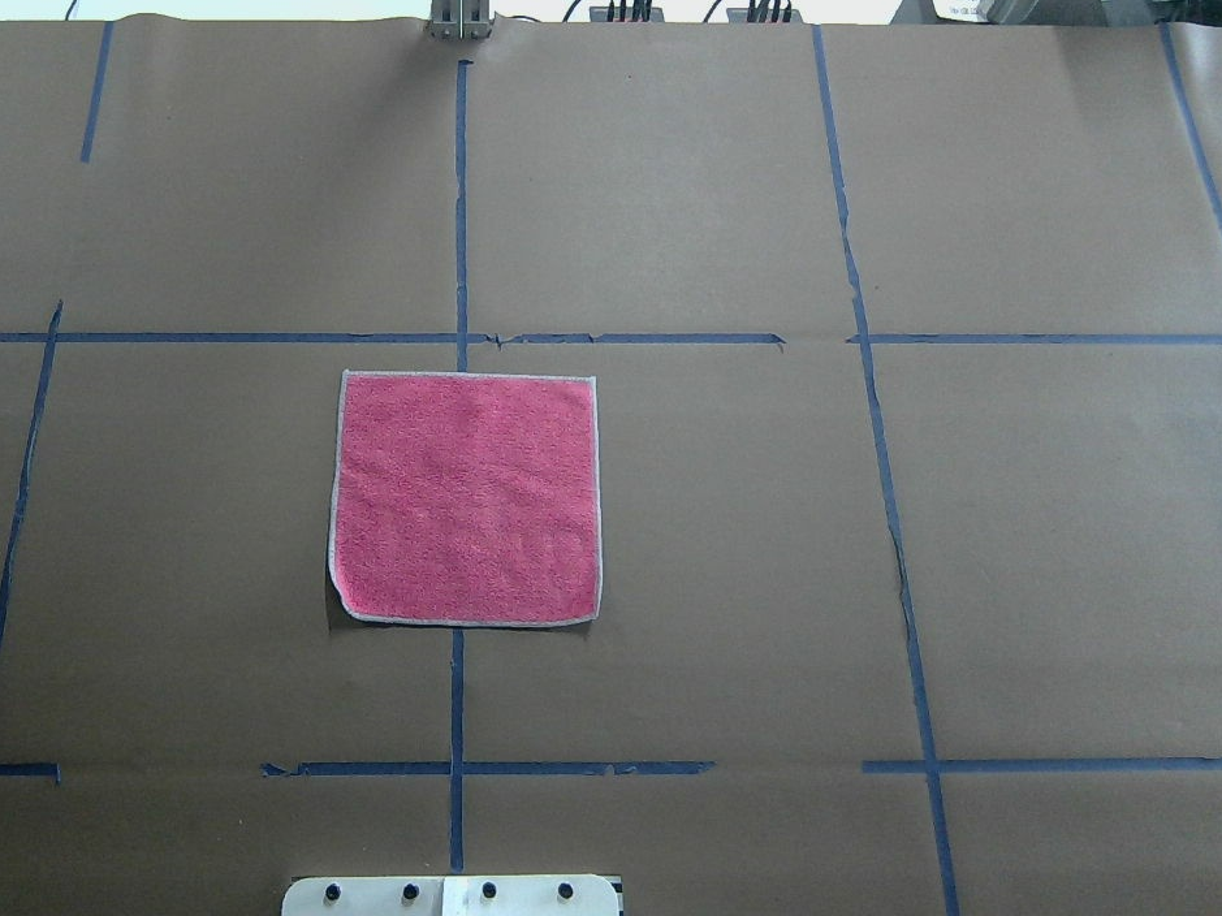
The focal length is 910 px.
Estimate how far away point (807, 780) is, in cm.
75.7
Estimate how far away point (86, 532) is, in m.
0.82
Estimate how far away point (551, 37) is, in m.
1.03
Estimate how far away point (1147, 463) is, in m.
0.86
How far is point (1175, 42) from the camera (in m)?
1.03
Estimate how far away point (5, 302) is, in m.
0.90
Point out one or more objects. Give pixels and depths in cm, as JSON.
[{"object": "metal cylinder weight", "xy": [1005, 1], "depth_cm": 107.8}, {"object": "aluminium frame post", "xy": [460, 7], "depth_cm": 99.0}]
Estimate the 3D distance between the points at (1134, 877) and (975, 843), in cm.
12.7
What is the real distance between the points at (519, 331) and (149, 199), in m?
0.41
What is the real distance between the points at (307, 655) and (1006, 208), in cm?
83.8
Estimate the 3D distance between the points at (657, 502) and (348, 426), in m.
0.30
